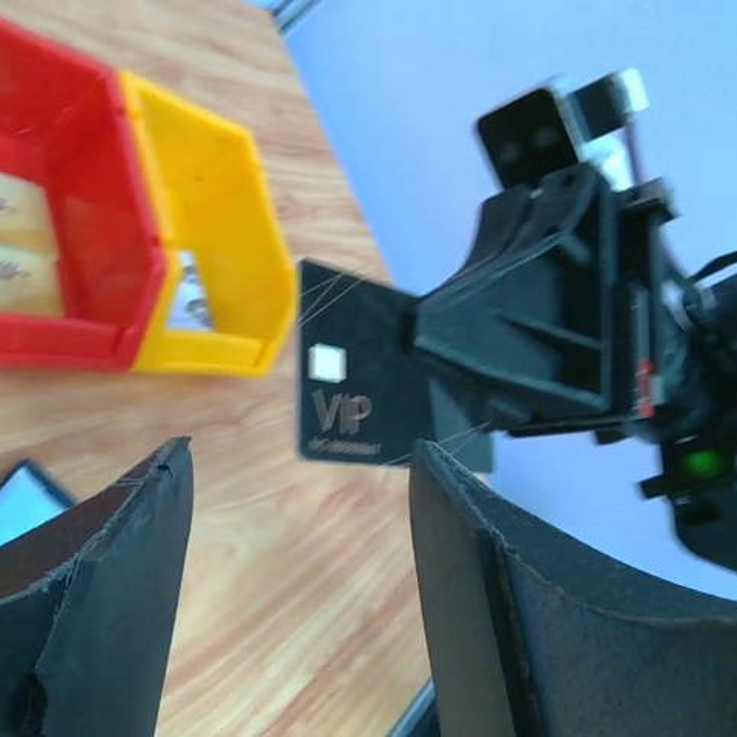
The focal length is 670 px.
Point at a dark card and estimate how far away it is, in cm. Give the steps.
Location: (376, 406)
Endpoints: (396, 290), (396, 464)
Apparent span = 464 - 290 = 174 px
Physical span ≈ 5.1 cm
Distance = focal length × physical span / apparent span = 670 × 5.1 / 174 = 19.6 cm
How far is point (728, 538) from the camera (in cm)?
30.6
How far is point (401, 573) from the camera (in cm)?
56.0
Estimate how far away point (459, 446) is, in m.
0.21
